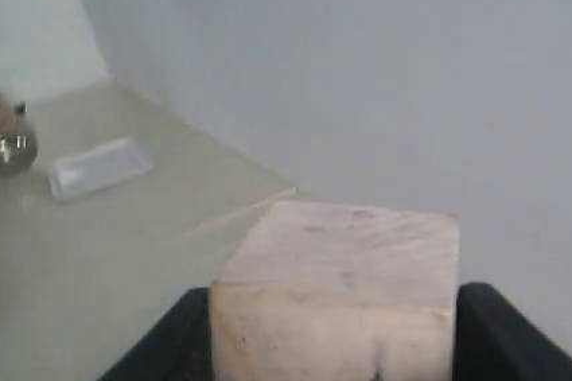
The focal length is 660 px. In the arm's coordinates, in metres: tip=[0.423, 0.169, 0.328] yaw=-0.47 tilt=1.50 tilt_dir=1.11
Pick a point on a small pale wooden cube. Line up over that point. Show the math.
Small pale wooden cube: pixel (334, 300)
Where the gripper would land: (339, 337)
Gap right in the picture ≈ 0.004 m
Gap up in the picture ≈ -0.016 m (measured parallel to the ground, though from here the point appears above the landing spot)
Picture right, in the arm's axes = (cos(yaw), sin(yaw)) = (cos(-0.47), sin(-0.47)) = (0.892, -0.453)
Picture up, in the arm's axes = (-sin(yaw), cos(yaw)) = (0.453, 0.892)
Move = gap right * picture right + gap up * picture up = 0.004 * (0.892, -0.453) + (-0.016) * (0.453, 0.892) = (-0.004, -0.016) m
Target = tip + move = (0.423, 0.169) + (-0.004, -0.016) = (0.419, 0.153) m
Length of the move = sqrt((-0.004)^2 + (-0.016)^2) = 0.016 m
Lined up to begin with (within 0.02 m)? 0.016 < 0.02, so yes
